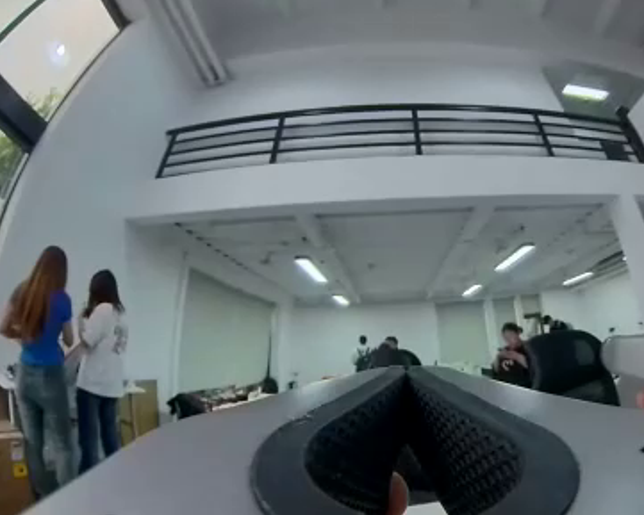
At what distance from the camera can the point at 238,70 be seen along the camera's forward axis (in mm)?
3508

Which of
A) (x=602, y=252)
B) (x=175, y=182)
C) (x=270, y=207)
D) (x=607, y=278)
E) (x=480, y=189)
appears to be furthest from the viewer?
(x=607, y=278)

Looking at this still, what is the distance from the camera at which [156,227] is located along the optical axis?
3.23 meters

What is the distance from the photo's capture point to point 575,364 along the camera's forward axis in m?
0.47

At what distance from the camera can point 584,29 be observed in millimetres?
2279

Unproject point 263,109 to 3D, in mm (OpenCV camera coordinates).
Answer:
(-810, -1817, 3178)

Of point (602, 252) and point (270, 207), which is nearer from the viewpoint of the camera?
point (270, 207)

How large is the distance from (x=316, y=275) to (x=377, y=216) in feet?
4.97

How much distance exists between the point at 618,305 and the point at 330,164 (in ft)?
23.88

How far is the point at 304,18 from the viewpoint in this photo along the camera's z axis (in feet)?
11.05

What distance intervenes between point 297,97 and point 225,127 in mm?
944

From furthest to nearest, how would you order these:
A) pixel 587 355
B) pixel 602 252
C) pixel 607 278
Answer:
pixel 607 278, pixel 602 252, pixel 587 355

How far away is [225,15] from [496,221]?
201.36 inches

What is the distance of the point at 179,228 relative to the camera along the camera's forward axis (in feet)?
11.80

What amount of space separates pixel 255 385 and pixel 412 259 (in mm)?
3989

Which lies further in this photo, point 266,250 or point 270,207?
point 266,250

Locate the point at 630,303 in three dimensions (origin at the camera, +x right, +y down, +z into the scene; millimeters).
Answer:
(6776, 1285, 3531)

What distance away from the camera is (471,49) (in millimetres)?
2618

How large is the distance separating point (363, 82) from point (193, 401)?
4.38 m

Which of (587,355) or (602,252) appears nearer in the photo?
(587,355)

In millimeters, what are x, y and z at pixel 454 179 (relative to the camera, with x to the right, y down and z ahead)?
(1095, -671, 2023)

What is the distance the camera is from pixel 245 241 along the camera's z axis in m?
3.84

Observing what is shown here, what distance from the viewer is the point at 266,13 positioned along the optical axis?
131.79 inches
